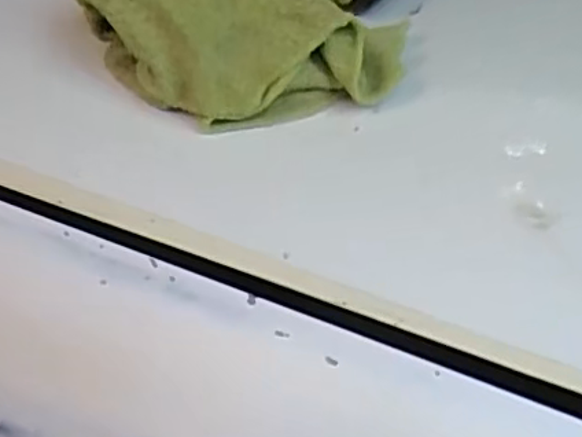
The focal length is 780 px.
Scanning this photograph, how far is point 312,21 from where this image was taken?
0.35 m

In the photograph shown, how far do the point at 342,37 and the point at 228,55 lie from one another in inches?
2.09

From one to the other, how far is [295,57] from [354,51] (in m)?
0.03

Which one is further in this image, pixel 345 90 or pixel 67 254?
pixel 345 90

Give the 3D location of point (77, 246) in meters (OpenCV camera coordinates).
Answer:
(-0.086, 0.011, 0.313)

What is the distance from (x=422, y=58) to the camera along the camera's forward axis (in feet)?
1.37

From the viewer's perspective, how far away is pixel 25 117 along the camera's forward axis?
1.172ft

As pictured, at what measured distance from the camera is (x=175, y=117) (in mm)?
363

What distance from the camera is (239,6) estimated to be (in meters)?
0.35

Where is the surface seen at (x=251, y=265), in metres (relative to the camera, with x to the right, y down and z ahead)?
(-0.015, 0.019, 0.305)

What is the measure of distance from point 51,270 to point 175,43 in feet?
0.37

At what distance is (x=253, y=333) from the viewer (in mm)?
294

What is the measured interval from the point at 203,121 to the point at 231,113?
0.01 m

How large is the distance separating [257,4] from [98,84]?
0.09m

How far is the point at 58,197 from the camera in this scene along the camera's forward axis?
326 mm

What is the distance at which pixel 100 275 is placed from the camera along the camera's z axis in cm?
30.4

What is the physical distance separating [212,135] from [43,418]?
0.473 feet

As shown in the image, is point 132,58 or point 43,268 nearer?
point 43,268

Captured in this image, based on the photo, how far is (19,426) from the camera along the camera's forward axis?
0.30 metres

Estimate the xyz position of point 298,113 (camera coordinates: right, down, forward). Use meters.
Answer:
(0.003, -0.050, 0.371)
